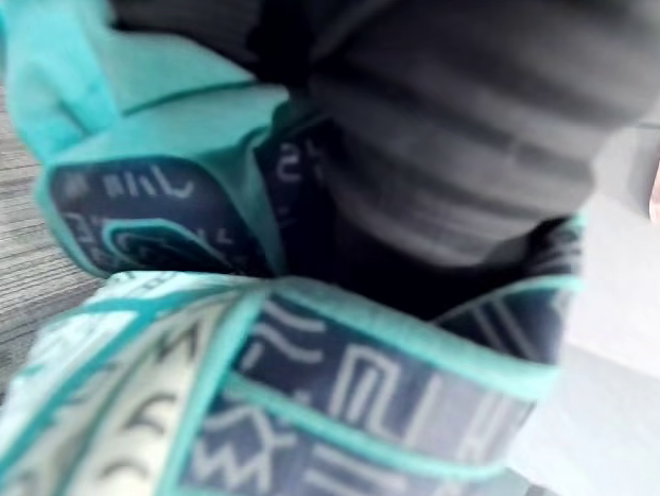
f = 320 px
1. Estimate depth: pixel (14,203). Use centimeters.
46.1 cm
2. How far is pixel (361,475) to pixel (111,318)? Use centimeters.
5.8 cm
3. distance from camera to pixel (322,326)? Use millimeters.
53 mm
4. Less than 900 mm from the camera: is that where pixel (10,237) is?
yes
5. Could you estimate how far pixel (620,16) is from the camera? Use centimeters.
3.9 cm
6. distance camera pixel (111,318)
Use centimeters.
6.8 cm
